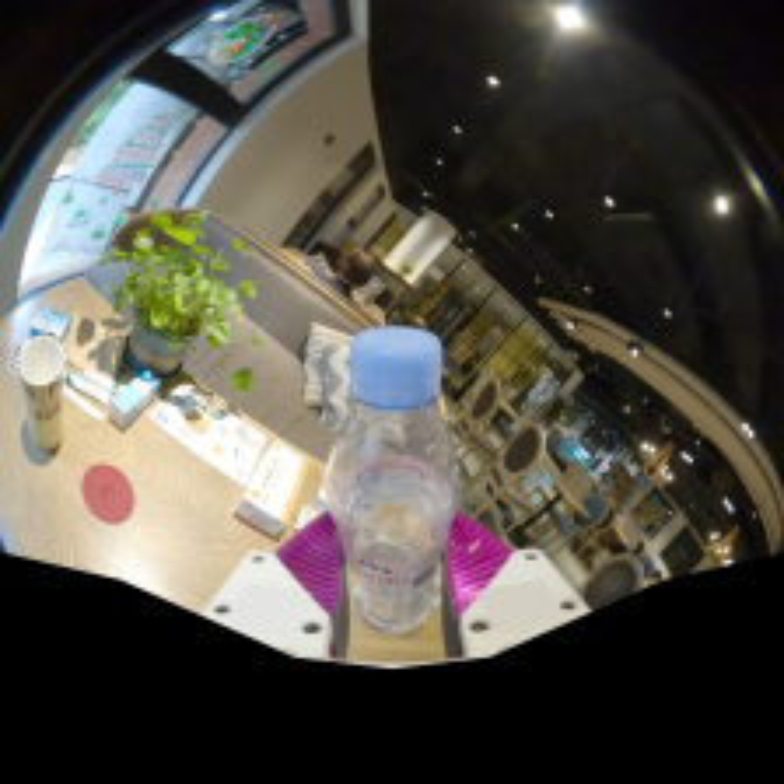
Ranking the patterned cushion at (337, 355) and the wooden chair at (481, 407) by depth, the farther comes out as the wooden chair.
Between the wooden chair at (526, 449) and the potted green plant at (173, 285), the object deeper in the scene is the wooden chair.
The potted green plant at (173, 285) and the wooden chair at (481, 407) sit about 2.936 metres from each other.
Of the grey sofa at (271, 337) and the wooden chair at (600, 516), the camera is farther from the wooden chair.
